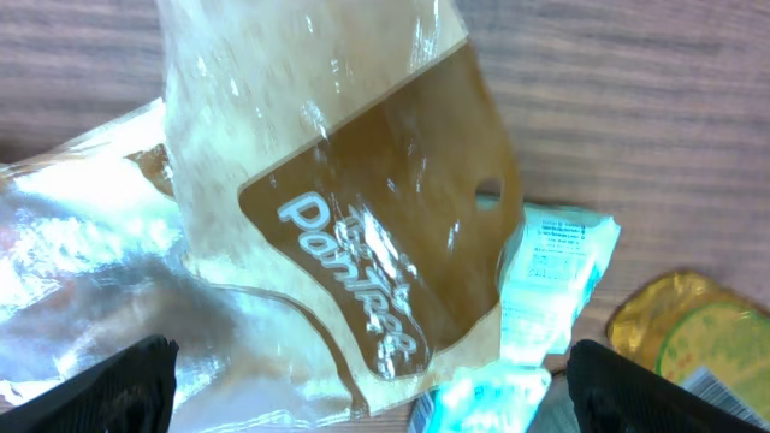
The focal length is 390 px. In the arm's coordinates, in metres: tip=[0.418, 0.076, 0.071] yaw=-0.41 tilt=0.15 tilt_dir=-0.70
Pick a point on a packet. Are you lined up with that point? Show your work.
Packet: at (688, 328)
Spot straight below the gripper: (375, 327)
Gap right in the picture ≈ 0.146 m
Gap up in the picture ≈ -0.049 m
Picture right, in the arm's axes = (cos(yaw), sin(yaw)) = (cos(-0.41), sin(-0.41)) = (0.917, -0.399)
Picture up, in the arm's axes = (-sin(yaw), cos(yaw)) = (0.399, 0.917)
Move = gap right · picture right + gap up · picture up = 0.146 · (0.917, -0.399) + (-0.049) · (0.399, 0.917) = (0.114, -0.103) m
Target = tip + move = (0.418, 0.076) + (0.114, -0.103) = (0.532, -0.027) m
Distance to move = √(0.114² + (-0.103)²) = 0.154 m
Lined up (within 0.02 m)? 0.154 ≥ 0.02, so no
